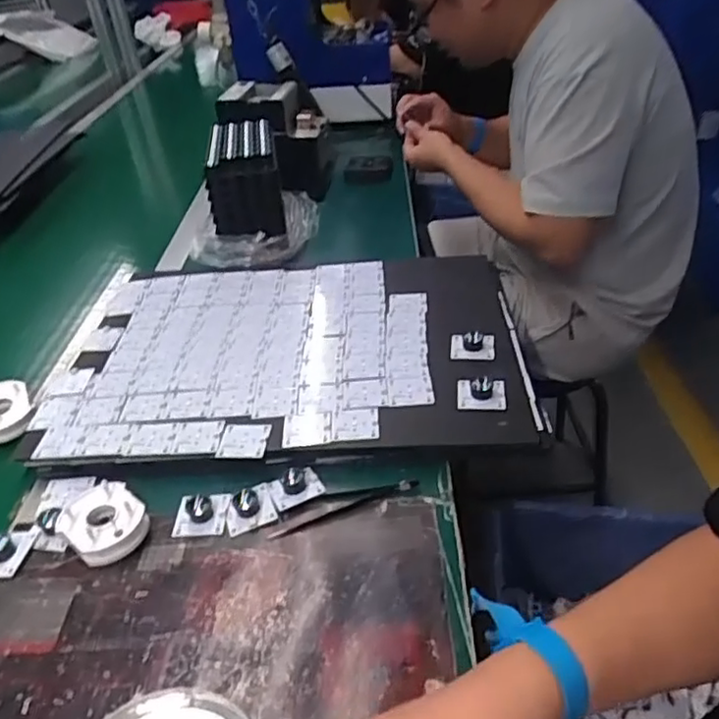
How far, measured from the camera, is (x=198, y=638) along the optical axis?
0.47 meters

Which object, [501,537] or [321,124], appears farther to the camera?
[321,124]

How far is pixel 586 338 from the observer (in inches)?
42.00

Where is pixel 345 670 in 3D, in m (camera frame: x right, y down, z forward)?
(-0.010, 0.212, 0.442)

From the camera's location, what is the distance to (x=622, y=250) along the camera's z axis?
993 mm

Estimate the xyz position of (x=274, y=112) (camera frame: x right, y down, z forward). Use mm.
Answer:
(-148, -431, 1127)

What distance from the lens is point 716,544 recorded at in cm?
41.8

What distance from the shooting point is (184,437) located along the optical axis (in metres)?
0.60

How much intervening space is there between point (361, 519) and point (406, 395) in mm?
137

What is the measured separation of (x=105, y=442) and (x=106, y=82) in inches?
85.88

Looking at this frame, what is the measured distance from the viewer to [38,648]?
472 millimetres

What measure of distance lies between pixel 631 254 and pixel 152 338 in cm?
72.0

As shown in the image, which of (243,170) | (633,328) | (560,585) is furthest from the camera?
(560,585)

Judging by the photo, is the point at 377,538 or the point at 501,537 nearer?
the point at 377,538

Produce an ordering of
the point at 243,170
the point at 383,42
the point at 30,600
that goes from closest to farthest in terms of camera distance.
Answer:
the point at 30,600, the point at 243,170, the point at 383,42

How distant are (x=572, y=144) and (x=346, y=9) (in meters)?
1.94

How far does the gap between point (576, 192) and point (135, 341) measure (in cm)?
62.1

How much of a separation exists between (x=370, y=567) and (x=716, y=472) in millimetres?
1238

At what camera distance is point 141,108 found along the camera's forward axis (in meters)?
2.21

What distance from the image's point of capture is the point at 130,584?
0.51m

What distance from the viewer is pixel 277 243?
3.027ft

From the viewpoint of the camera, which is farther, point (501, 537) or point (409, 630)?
point (501, 537)

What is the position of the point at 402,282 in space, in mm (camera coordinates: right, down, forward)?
(53, -97, 809)
